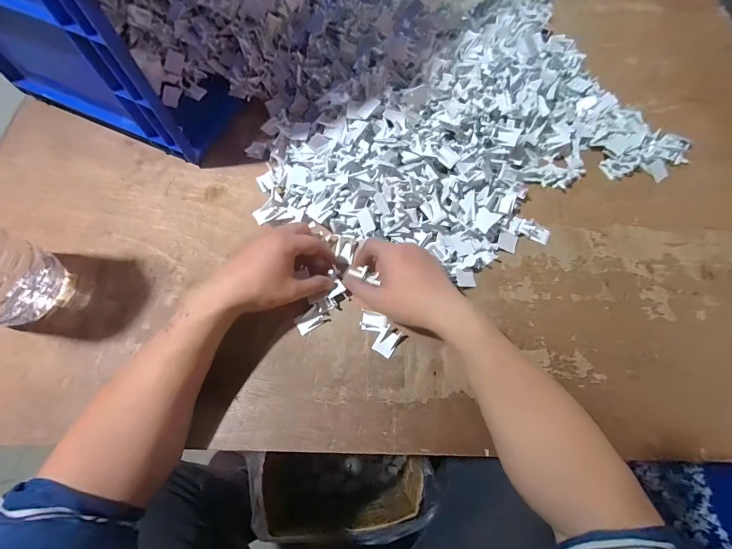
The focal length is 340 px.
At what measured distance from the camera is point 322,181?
45.6 cm

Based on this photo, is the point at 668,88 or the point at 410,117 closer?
the point at 410,117

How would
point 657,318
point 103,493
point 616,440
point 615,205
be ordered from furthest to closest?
1. point 615,205
2. point 657,318
3. point 616,440
4. point 103,493

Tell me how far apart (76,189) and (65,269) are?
0.136 m

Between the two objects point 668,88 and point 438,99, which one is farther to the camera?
point 668,88

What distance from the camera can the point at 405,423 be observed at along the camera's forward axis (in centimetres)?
36.8

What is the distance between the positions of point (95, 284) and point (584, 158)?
2.299ft

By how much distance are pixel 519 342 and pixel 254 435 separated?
0.317 metres

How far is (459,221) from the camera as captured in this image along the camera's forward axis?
0.446 meters

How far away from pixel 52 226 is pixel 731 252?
89.9cm

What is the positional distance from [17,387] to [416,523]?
578mm

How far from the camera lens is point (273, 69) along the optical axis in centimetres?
53.1

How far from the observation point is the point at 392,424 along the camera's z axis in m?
0.369

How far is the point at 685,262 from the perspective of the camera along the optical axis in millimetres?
443

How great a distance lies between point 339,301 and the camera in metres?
0.425

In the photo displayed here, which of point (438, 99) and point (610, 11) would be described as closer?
point (438, 99)

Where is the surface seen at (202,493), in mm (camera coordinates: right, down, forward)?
(-240, 321, 503)

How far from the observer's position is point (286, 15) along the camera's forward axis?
0.531m

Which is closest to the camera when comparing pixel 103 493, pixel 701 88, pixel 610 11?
pixel 103 493

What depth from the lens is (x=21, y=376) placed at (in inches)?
15.26

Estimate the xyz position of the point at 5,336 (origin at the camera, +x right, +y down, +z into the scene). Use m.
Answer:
(-0.425, 0.074, 0.404)

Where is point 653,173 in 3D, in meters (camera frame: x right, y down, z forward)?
(0.416, -0.146, 0.496)

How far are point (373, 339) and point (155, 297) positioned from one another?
27.7 cm
